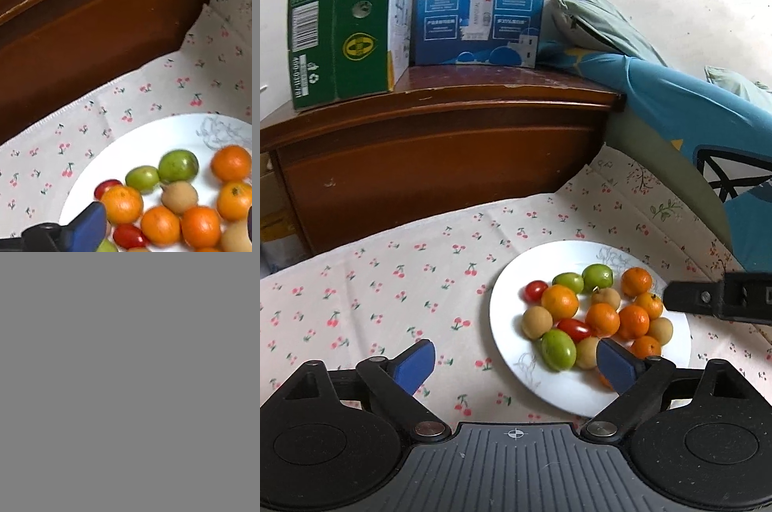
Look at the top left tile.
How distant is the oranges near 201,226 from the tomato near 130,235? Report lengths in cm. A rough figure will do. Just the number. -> 6
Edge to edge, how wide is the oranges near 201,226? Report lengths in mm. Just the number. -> 28
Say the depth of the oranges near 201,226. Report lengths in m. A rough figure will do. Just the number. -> 0.22
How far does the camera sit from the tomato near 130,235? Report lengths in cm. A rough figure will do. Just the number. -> 25
